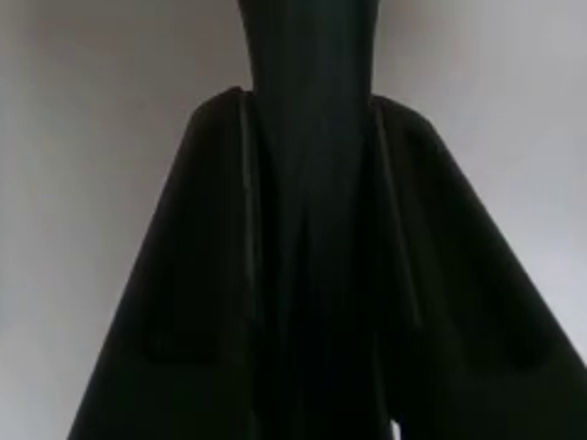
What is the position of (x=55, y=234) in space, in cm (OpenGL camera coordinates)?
(-6.2, -0.4, -20.6)

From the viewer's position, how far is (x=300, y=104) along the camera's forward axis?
0.348 feet

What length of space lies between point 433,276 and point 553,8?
5.43 inches

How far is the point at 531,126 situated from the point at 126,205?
0.108m

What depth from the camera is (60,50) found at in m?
0.197

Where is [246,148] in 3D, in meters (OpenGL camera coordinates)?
(-0.007, 0.010, -0.110)

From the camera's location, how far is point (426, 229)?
0.101m

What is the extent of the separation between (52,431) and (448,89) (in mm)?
138

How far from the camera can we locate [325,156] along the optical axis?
107 mm

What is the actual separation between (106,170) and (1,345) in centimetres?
5.5

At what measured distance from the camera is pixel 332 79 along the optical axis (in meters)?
0.106

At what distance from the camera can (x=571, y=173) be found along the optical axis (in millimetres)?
215

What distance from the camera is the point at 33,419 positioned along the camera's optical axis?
0.215 m

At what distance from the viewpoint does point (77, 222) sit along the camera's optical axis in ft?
0.675

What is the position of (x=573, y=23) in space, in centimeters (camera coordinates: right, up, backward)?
(7.3, 5.1, -20.8)

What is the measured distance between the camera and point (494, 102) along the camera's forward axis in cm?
21.0

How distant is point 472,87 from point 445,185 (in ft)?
0.356
